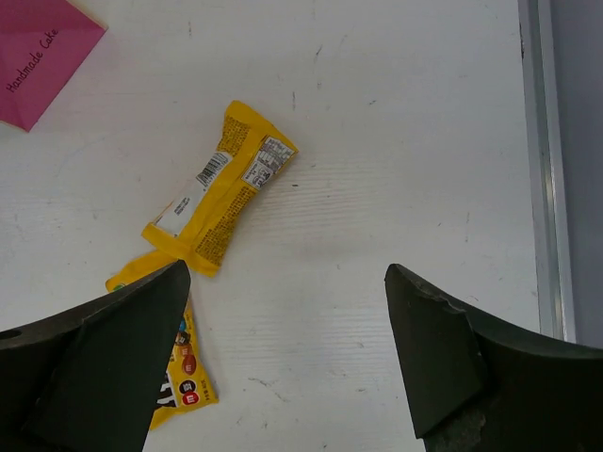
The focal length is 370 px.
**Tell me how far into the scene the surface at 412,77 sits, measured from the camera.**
Close to 29.7 cm.

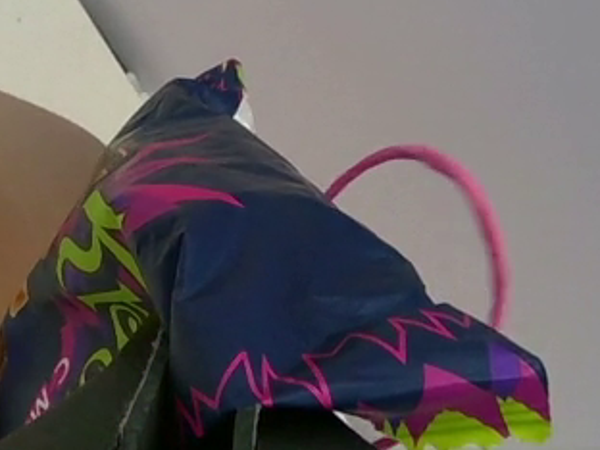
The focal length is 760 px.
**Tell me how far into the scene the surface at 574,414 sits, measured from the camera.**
Close to 43.7 cm.

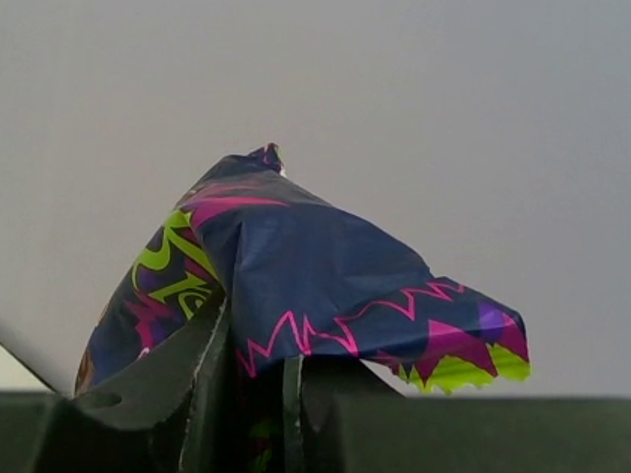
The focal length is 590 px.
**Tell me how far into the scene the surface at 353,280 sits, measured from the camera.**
Close to 10.3 cm.

